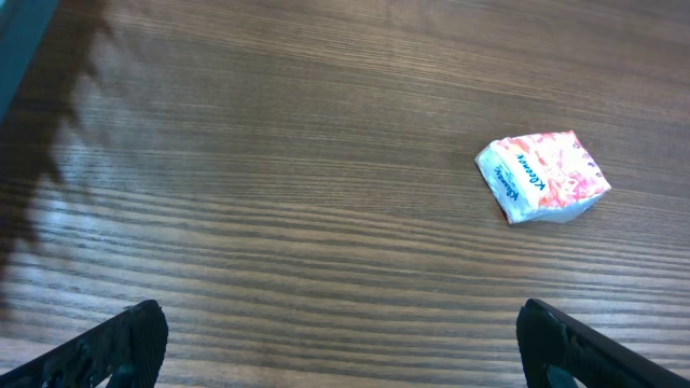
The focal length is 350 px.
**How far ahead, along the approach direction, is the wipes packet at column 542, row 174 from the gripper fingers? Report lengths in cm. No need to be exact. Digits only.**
14

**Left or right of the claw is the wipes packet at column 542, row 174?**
right

